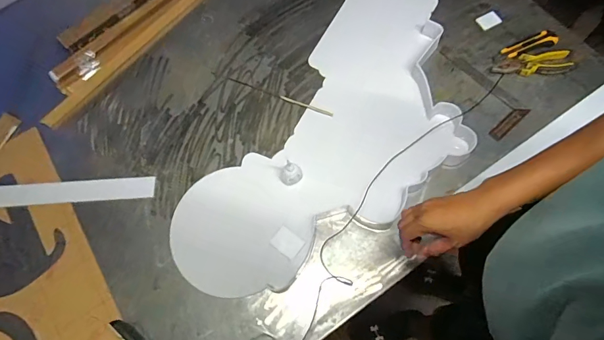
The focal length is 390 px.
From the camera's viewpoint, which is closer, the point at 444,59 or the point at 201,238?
the point at 201,238

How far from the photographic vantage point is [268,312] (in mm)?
775

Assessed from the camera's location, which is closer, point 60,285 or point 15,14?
point 60,285

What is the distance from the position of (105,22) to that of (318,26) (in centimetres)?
56.1

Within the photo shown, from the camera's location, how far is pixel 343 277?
0.80 metres

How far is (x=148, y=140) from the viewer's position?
93.9cm

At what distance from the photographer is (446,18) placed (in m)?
1.01

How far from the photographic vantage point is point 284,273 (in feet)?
2.62

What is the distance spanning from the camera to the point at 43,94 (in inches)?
40.75

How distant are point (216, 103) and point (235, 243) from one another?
35.9 cm

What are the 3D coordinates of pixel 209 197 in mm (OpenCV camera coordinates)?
(-199, 59, 832)

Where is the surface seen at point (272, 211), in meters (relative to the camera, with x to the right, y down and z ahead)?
(-0.063, 0.090, 0.836)

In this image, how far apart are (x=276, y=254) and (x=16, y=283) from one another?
570 millimetres

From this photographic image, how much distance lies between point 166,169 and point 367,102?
50.9 centimetres

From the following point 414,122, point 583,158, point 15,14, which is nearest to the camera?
point 583,158

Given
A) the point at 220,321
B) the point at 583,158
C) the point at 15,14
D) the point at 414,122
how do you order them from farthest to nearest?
the point at 15,14 > the point at 414,122 > the point at 220,321 > the point at 583,158

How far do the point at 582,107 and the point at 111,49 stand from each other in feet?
3.82

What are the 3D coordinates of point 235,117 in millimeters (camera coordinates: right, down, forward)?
(-161, -128, 944)

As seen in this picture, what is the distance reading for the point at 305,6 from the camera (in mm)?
1057

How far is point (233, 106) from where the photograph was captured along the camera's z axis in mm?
957

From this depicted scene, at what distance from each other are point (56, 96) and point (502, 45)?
118.6cm

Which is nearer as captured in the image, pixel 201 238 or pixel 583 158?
pixel 583 158

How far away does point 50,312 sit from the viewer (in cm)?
81.1
